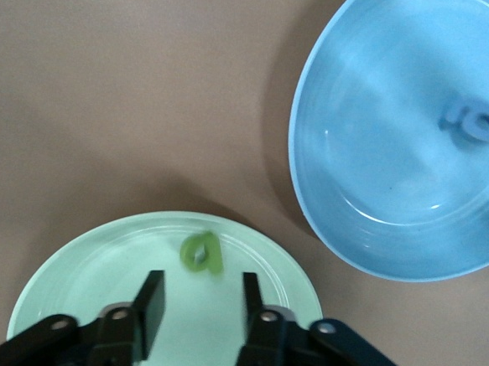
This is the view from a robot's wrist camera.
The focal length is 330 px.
Tell me whether the green plate @ 78,265 sits left of the fingers. -> yes
Could you tell me how far to the left or right the green letter @ 200,253 is from the fingers? I need it in millimeters. -> 4 to the left
How far forward until the jaws are level with the green letter @ 200,253? I need it in millimeters. -> 49
What is the remaining forward travel for the fingers to reach the green plate @ 78,265? I need it in millimeters. -> 37
